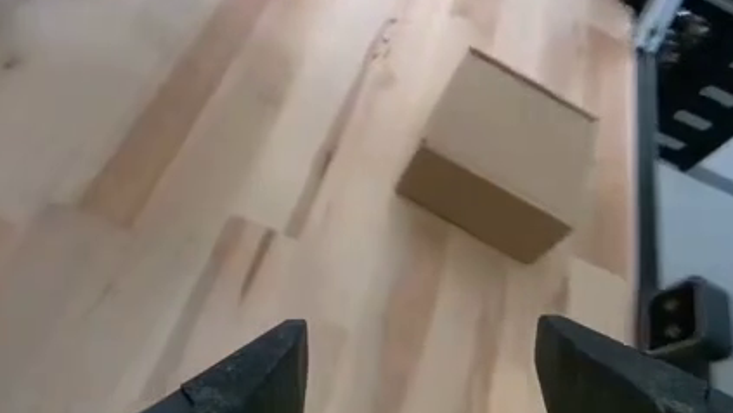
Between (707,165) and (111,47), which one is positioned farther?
(707,165)

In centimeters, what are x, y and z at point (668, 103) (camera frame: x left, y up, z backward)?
(-37.8, 12.8, -71.2)

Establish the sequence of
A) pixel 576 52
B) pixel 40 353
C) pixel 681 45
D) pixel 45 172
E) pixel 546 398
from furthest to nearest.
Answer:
pixel 681 45 > pixel 576 52 > pixel 45 172 > pixel 40 353 > pixel 546 398

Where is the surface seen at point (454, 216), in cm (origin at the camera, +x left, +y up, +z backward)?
(-5.7, -0.7, -36.5)

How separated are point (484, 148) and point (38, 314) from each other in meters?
0.259

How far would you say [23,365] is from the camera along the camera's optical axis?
251 millimetres

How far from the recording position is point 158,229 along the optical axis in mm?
307

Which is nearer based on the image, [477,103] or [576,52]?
[477,103]

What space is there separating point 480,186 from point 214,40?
0.684ft

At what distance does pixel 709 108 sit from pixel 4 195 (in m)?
0.744

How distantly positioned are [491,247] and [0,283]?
280 mm

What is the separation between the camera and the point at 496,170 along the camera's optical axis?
340 millimetres

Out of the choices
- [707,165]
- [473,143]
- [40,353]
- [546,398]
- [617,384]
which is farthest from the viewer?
[707,165]

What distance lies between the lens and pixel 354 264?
1.095 ft

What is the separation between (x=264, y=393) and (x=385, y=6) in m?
0.442

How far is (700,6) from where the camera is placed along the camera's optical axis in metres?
0.627

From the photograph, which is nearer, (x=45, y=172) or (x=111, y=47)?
(x=45, y=172)

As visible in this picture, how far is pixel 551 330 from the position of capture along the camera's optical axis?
0.098 metres

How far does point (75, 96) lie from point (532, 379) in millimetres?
320

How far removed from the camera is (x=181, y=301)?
290mm

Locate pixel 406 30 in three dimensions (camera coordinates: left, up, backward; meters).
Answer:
(-0.032, 0.141, -0.464)

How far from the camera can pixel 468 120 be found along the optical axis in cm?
35.5

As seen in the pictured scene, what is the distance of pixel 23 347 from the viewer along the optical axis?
0.836ft
